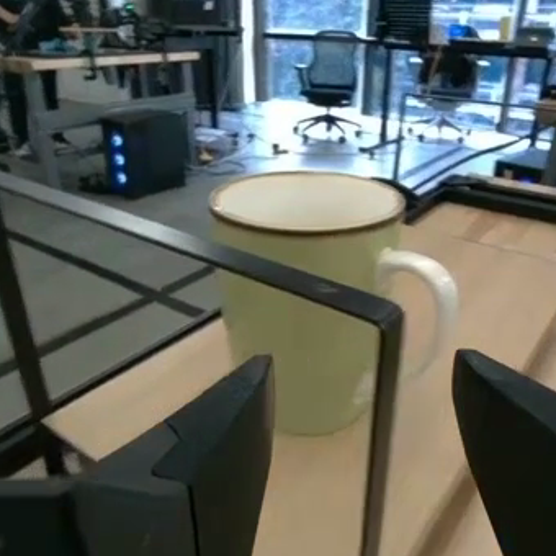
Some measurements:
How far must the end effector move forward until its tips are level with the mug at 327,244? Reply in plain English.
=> About 12.1 cm along the axis.
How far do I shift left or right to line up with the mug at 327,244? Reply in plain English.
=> 0.4 cm to the left, roughly.
